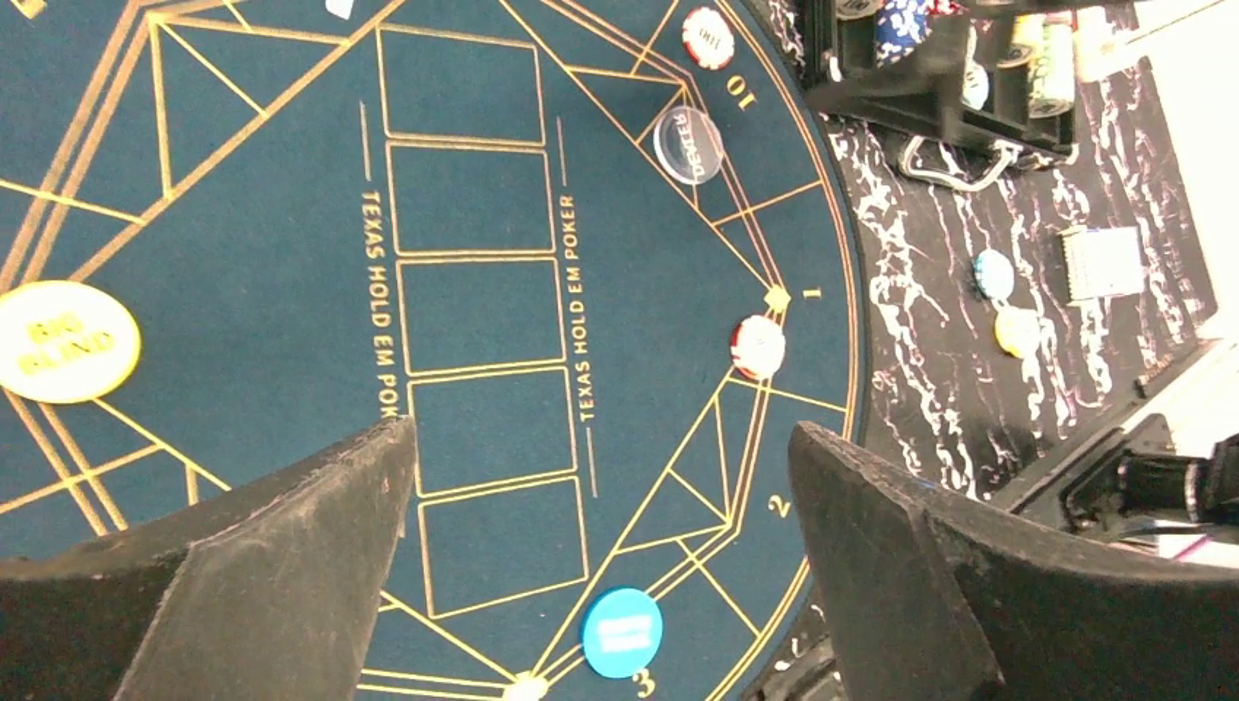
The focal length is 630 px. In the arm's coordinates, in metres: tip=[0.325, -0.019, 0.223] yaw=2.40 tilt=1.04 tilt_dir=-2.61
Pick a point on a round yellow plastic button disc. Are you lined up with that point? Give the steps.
Round yellow plastic button disc: at (70, 339)
Spot straight below the gripper: (428, 423)
Error right in the picture ≈ -0.149 m
Error up in the picture ≈ 0.036 m
Picture right, in the arm's axes = (cos(yaw), sin(yaw)) = (cos(2.40), sin(2.40)) = (-0.737, 0.675)
Picture up, in the arm's axes = (-sin(yaw), cos(yaw)) = (-0.675, -0.737)
Move = error right × picture right + error up × picture up = -0.149 × (-0.737, 0.675) + 0.036 × (-0.675, -0.737) = (0.086, -0.127) m
Target = tip + move = (0.325, -0.019) + (0.086, -0.127) = (0.411, -0.146) m
Distance to move = √(0.086² + (-0.127)²) = 0.153 m
Lined up (within 0.02 m)? 0.153 ≥ 0.02, so no
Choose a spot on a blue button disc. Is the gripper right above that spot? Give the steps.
Blue button disc: at (621, 631)
Spot straight below the gripper: (428, 423)
Error right in the picture ≈ 0.112 m
Error up in the picture ≈ -0.120 m
Picture right, in the arm's axes = (cos(yaw), sin(yaw)) = (cos(2.40), sin(2.40)) = (-0.737, 0.675)
Picture up, in the arm's axes = (-sin(yaw), cos(yaw)) = (-0.675, -0.737)
Move = error right × picture right + error up × picture up = 0.112 × (-0.737, 0.675) + (-0.120) × (-0.675, -0.737) = (-0.002, 0.164) m
Target = tip + move = (0.325, -0.019) + (-0.002, 0.164) = (0.323, 0.145) m
Distance to move = √((-0.002)² + 0.164²) = 0.164 m
Lined up (within 0.02 m)? 0.164 ≥ 0.02, so no
